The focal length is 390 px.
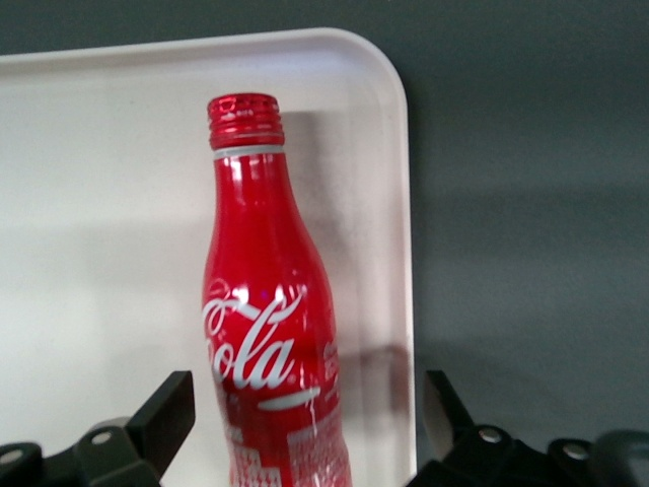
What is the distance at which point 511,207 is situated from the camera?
181 millimetres

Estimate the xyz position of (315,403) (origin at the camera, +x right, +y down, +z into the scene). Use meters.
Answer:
(-0.005, 0.059, 0.145)

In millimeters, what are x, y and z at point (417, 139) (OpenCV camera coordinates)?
(41, -48, 180)

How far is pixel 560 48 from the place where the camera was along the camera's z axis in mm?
171

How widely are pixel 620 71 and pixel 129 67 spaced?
0.724ft

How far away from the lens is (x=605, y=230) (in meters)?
0.180

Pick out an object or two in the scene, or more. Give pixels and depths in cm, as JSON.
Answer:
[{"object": "bottle", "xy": [266, 335], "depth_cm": 13.7}]

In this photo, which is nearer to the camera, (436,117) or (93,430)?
(93,430)

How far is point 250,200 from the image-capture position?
139 mm

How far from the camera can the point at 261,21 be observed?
0.176m

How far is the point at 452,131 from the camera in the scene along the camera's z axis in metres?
0.178

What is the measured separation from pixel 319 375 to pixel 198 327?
81 millimetres

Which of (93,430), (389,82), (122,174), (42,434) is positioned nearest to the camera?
(93,430)

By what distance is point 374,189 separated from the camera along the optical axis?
18.1cm

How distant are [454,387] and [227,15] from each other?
208mm

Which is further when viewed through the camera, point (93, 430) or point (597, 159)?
point (597, 159)

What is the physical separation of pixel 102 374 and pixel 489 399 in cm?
20.0

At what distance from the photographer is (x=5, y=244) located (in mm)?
196
